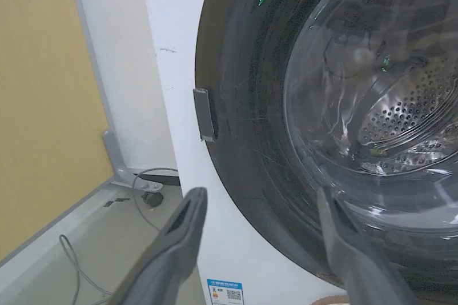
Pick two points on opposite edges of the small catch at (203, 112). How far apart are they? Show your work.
Real size ≈ 6.1 cm
Endpoints: (199, 88), (209, 141)
Apparent size = √((209 − 199)² + (141 − 88)²) = 54 px
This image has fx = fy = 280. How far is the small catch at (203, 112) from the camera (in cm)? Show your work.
Distance = focal length × real size ÷ apparent size = 280 × 6.1 ÷ 54 = 31.6 cm
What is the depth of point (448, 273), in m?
0.365
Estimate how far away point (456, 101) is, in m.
0.350
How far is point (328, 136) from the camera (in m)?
0.390
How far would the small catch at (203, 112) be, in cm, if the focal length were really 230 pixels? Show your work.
Distance = focal length × real size ÷ apparent size = 230 × 6.1 ÷ 54 = 26.0 cm
